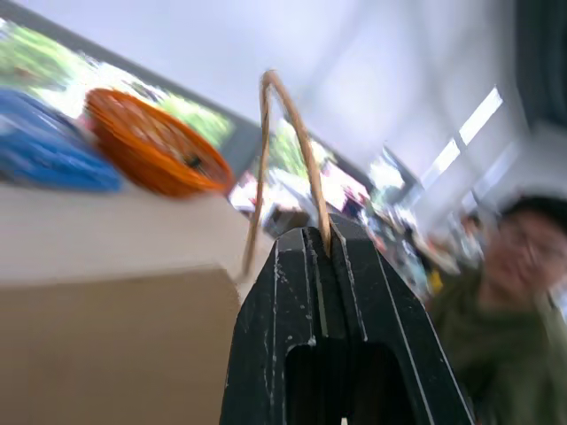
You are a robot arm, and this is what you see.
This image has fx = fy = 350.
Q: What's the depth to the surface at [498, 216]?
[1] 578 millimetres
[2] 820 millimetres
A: 2
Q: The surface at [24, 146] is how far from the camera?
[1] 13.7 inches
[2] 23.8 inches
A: 1
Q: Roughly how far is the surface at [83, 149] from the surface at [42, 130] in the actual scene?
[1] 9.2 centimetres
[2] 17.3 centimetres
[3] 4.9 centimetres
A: 3
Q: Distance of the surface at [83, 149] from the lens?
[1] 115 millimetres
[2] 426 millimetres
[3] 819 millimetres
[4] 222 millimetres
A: 2
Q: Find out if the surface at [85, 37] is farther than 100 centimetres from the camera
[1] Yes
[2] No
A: 2
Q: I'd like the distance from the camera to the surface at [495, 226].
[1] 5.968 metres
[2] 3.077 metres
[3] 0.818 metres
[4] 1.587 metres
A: 3
